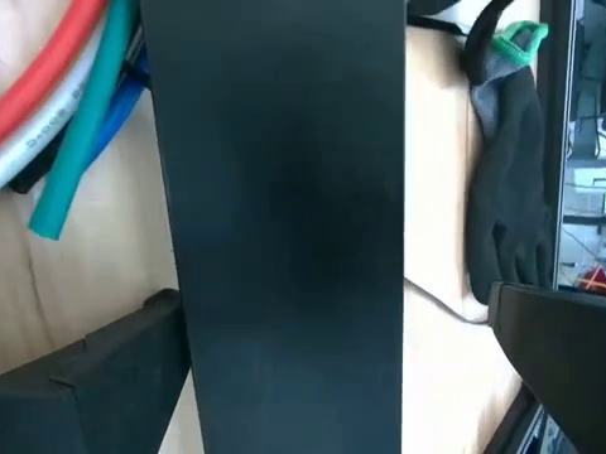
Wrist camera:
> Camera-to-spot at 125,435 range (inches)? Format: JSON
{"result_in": 2.8}
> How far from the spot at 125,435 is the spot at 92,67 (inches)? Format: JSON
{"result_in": 2.7}
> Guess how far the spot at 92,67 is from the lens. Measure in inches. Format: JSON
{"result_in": 3.1}
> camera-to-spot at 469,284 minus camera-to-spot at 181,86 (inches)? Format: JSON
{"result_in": 7.3}
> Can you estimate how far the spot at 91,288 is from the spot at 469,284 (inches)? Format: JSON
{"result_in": 9.0}
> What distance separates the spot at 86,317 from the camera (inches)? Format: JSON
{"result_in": 3.5}
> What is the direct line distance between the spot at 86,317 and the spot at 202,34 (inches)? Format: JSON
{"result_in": 2.5}
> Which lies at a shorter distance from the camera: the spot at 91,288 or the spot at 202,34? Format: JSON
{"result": "spot at 202,34"}
